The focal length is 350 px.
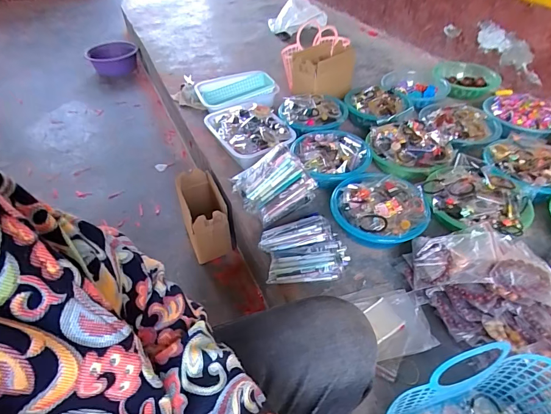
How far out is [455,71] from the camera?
139.9 centimetres

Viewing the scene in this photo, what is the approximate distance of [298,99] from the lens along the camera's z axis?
1.19 m

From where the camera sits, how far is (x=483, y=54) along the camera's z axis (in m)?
1.41

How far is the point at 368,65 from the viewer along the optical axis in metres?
1.59

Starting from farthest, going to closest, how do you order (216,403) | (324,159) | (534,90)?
(534,90)
(324,159)
(216,403)

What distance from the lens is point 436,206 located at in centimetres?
84.7

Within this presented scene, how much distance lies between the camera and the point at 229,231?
3.437 feet

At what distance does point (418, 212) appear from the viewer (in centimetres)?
82.1

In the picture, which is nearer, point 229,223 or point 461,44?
point 229,223

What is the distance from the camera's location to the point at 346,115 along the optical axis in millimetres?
1144

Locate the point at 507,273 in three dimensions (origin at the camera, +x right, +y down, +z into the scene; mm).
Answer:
(422, 121, 645)

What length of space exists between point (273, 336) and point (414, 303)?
0.41 meters

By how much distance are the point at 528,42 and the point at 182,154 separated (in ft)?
4.44

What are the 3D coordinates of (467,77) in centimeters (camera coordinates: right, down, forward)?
(72.5, -48.6, 133.7)

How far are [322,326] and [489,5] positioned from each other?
1463mm

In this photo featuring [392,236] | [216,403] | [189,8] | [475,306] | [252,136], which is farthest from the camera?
[189,8]

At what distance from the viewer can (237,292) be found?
1.07m

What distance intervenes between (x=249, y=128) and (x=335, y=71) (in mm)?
415

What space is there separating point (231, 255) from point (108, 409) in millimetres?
894

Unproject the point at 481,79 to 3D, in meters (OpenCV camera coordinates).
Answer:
(0.778, -0.482, 1.338)

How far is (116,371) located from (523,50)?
1596 millimetres

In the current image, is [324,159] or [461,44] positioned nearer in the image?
[324,159]

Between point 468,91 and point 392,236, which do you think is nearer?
point 392,236
